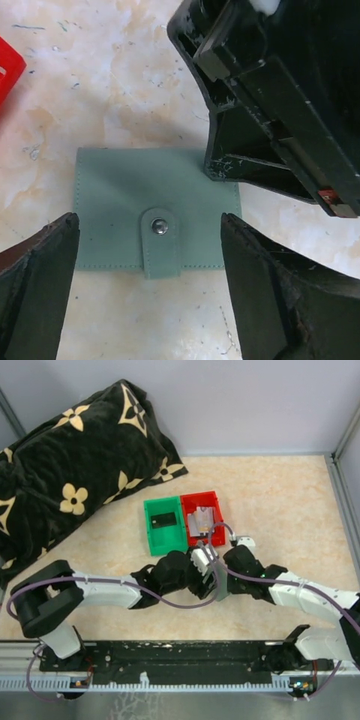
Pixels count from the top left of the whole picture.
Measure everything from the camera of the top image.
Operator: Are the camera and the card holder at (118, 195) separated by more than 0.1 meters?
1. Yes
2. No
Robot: 1
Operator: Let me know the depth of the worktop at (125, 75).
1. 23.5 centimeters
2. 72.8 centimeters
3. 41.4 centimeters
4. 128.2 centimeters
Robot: 1
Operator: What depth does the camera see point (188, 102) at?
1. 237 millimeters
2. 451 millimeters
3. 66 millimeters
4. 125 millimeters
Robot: 1
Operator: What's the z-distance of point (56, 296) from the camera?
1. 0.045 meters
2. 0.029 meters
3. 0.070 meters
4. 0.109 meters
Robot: 4
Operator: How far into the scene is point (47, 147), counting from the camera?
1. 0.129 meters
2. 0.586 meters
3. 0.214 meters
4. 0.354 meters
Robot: 3
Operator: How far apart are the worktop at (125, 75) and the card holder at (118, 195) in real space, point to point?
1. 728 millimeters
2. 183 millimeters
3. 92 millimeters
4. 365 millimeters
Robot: 3
